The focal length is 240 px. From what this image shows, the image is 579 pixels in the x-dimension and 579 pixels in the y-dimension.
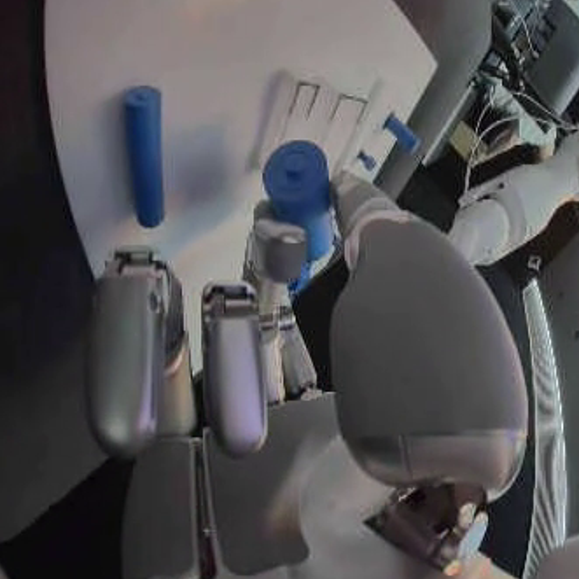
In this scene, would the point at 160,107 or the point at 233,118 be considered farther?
the point at 233,118

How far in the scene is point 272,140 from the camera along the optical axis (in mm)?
134

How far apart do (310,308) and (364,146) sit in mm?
384

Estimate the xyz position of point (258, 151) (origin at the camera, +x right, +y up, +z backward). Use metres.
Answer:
(-0.022, 0.070, -0.140)

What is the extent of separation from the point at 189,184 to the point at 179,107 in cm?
3.9

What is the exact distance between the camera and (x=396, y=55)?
154 millimetres

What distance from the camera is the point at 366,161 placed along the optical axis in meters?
0.228

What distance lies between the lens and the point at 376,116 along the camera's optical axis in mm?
204

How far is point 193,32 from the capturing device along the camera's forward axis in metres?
0.066

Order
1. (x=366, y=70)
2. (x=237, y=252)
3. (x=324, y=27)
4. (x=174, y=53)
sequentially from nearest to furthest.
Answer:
(x=174, y=53), (x=324, y=27), (x=366, y=70), (x=237, y=252)

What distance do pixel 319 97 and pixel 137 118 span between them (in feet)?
0.331

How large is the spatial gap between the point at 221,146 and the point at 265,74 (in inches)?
1.54

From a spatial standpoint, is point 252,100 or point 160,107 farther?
point 252,100

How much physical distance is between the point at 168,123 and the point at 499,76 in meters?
0.843

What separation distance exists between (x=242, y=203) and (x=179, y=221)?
0.049 meters

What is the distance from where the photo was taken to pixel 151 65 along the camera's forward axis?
6.5cm

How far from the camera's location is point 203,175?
123 mm

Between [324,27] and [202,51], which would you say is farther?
[324,27]

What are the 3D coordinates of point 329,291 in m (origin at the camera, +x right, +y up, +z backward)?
(0.105, -0.004, -0.607)

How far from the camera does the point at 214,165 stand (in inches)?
4.89

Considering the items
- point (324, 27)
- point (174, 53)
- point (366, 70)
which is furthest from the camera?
point (366, 70)

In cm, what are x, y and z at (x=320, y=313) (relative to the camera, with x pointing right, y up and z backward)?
(7.8, -4.9, -58.1)

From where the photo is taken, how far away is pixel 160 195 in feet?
0.302
